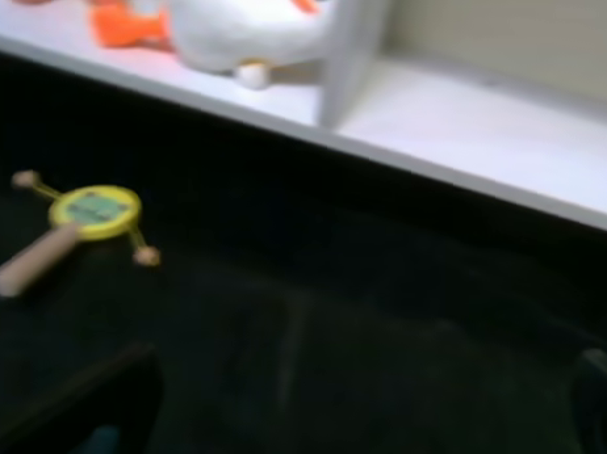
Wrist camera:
Would a coin placed midway between the wooden handle and the white duck plush be on the right of the white duck plush in the photo?

no

Suppose the white duck plush and the wooden handle swapped spots. In the image, which side of the white duck plush would the wooden handle then be on: left or right?

right

